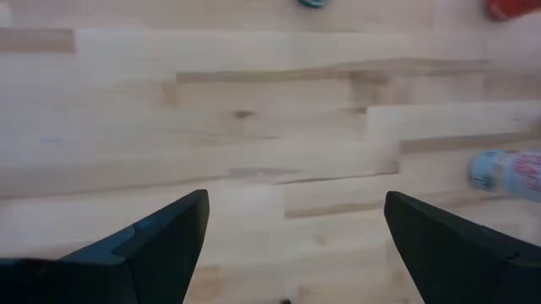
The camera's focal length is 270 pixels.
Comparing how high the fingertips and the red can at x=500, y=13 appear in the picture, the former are lower.
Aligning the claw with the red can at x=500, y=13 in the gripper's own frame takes 28 centimetres to the right and 11 centimetres up.
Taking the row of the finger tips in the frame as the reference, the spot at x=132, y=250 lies below it.
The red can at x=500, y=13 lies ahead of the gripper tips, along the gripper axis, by 30 centimetres.
